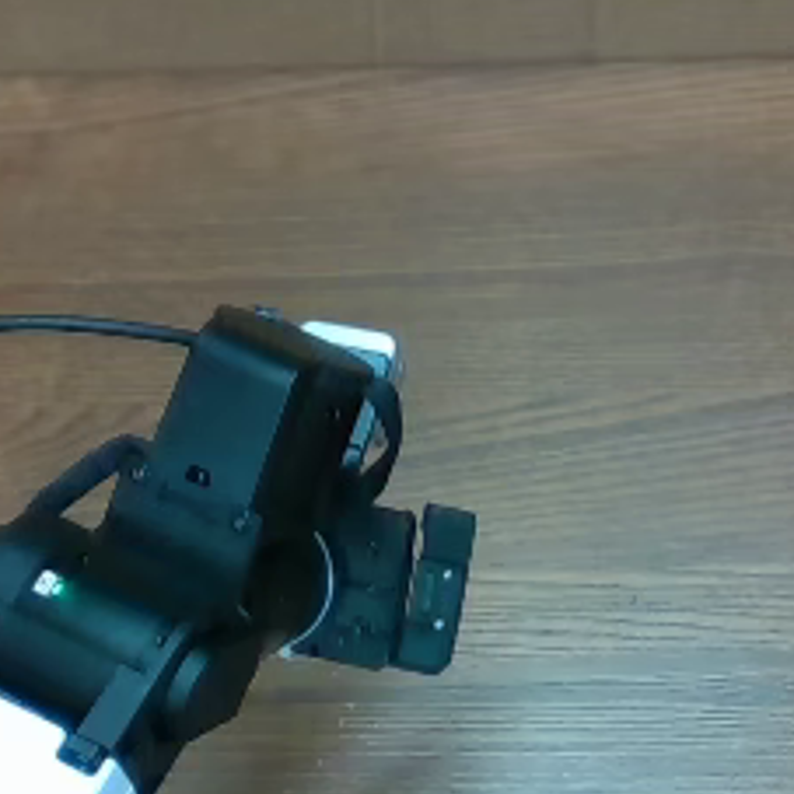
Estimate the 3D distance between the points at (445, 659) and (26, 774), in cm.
23.8
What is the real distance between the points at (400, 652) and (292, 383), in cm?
18.1
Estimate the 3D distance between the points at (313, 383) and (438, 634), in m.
0.16
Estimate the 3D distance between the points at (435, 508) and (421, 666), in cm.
6.4
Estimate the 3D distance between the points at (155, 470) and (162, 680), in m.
0.09
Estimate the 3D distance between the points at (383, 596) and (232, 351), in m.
0.16
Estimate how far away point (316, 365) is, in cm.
50.6
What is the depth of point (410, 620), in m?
0.65
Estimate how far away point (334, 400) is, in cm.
51.7
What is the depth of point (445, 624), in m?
0.64
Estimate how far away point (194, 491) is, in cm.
50.4
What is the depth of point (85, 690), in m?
0.45
